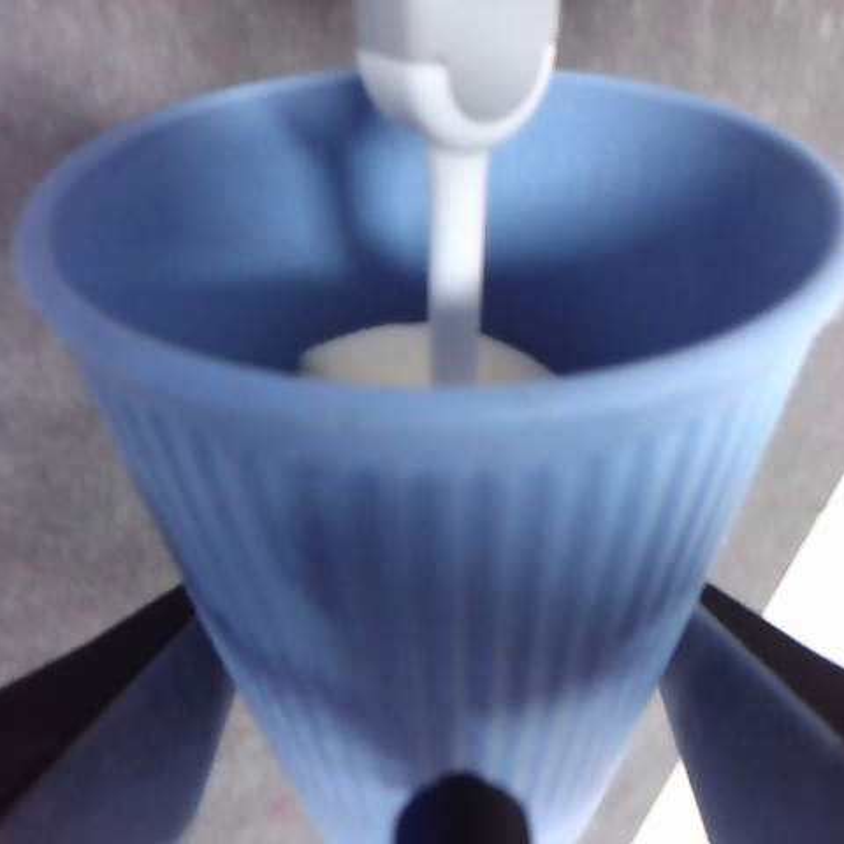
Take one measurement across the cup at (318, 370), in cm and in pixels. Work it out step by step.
True size ≈ 7.0 cm
Opposite edges: (20, 224), (708, 562)
Apparent size = √((708 - 20)² + (562 - 224)²) = 767 px
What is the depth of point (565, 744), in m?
0.087
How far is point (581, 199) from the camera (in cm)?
11.1
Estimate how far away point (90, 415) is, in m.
0.177
